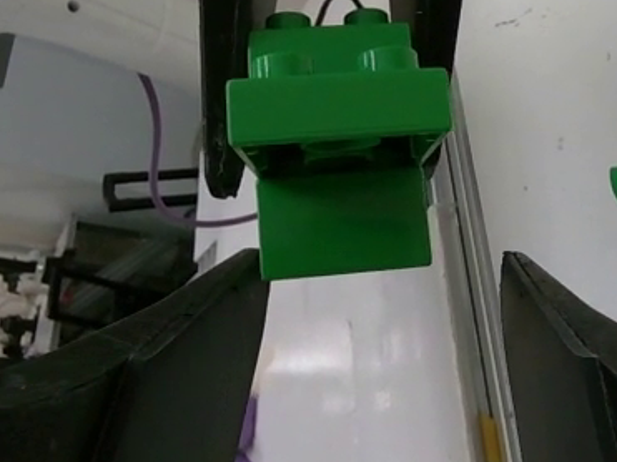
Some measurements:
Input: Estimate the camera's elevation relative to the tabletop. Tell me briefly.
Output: The camera is at 0.312 m.
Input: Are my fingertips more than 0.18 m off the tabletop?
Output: Yes.
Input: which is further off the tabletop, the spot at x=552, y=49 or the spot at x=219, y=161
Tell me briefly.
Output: It's the spot at x=219, y=161.
